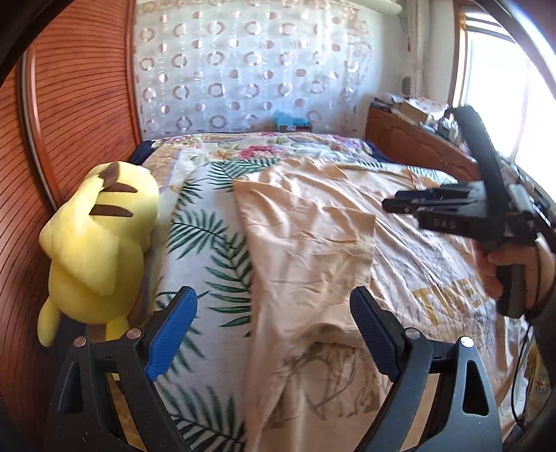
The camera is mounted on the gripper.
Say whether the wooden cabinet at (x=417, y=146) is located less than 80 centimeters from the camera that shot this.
no
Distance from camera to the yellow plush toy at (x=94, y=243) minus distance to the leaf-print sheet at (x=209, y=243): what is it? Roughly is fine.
approx. 3 centimeters
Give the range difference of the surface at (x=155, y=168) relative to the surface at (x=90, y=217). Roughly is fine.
approx. 49 centimeters
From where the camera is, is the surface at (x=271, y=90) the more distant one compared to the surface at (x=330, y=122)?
no
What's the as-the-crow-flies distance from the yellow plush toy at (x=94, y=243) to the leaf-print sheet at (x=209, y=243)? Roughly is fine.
approx. 22 centimeters
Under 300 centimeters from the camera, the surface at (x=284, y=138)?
yes
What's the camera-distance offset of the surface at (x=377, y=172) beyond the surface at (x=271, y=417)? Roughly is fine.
approx. 27 centimeters
